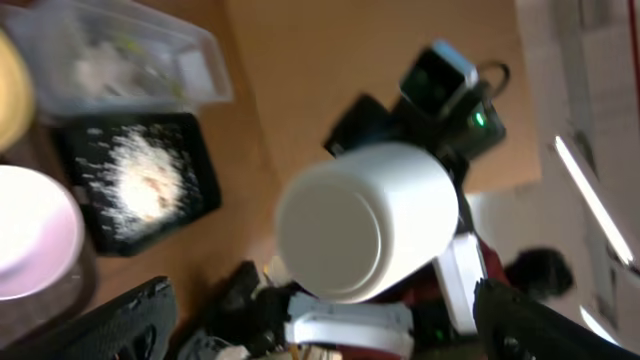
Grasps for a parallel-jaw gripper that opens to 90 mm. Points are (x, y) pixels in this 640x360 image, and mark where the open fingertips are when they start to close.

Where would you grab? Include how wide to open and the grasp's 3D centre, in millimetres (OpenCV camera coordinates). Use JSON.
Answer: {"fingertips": [[135, 226], [146, 263]], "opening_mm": 56, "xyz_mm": [-264, 95, 471]}

